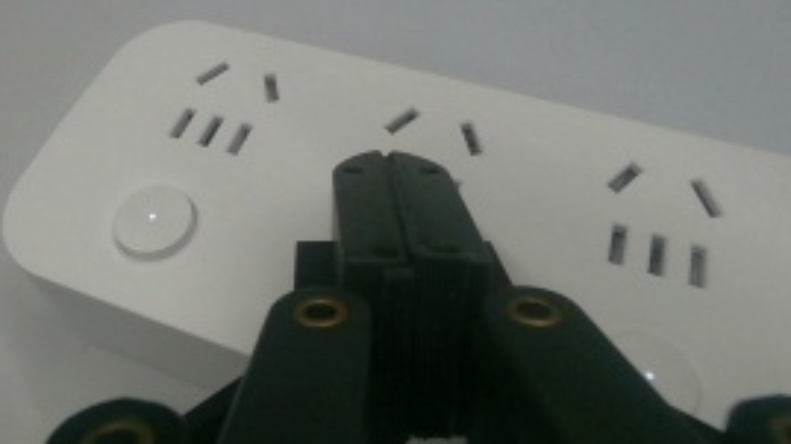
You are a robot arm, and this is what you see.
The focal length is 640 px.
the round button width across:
15mm
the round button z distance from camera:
118mm
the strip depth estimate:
119mm
